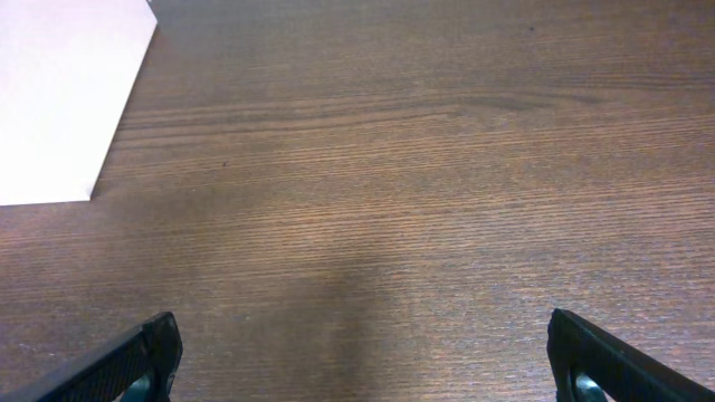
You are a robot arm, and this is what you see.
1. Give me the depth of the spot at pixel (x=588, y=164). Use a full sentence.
Measured from the camera, the spot at pixel (x=588, y=164) is 0.220 m away.
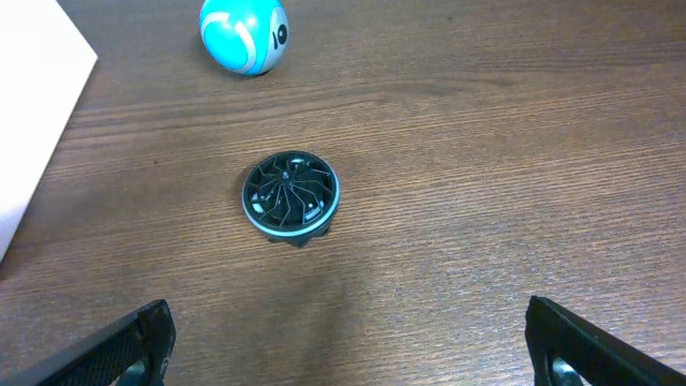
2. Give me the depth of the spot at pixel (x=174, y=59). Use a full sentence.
Measured from the camera, the spot at pixel (x=174, y=59) is 0.276 m away.
